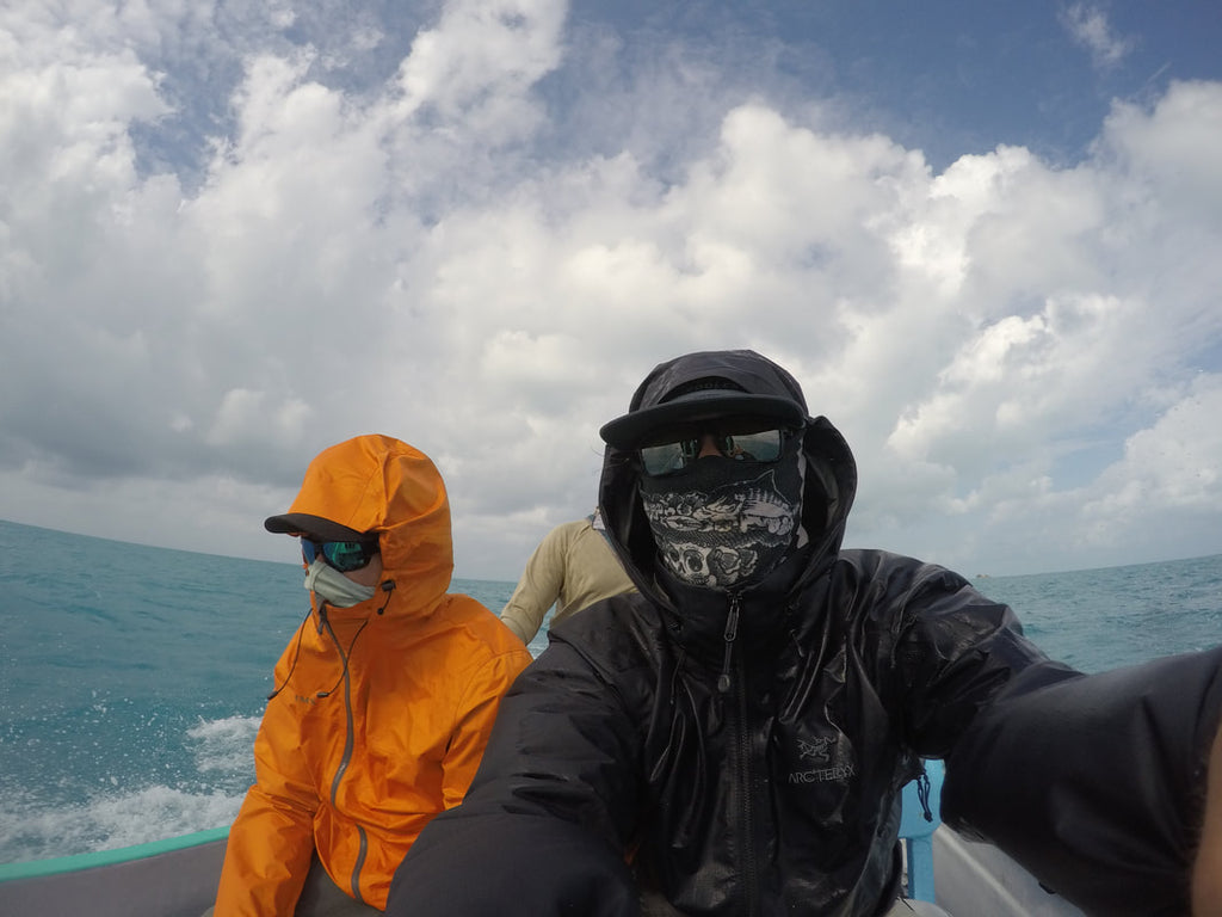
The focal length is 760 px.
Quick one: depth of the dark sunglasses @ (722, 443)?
Around 75.0 centimetres.
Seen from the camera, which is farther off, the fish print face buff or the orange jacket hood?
Probably the orange jacket hood.
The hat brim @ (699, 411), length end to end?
My estimate is 18.5 centimetres.
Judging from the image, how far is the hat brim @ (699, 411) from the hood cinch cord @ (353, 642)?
I get 58.2 centimetres.
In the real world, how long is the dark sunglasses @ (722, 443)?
14.2 centimetres.
